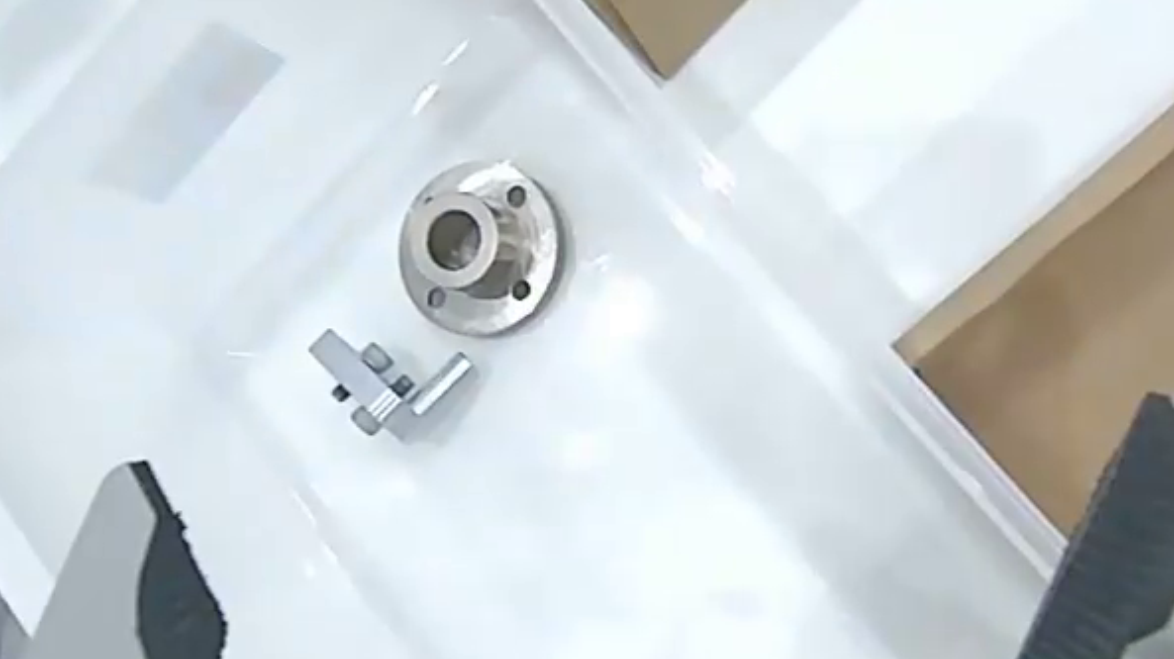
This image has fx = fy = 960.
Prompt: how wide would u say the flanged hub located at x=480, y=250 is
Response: That'd be about 5.6 cm.

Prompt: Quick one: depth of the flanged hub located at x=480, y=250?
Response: I'd say 29.2 cm.

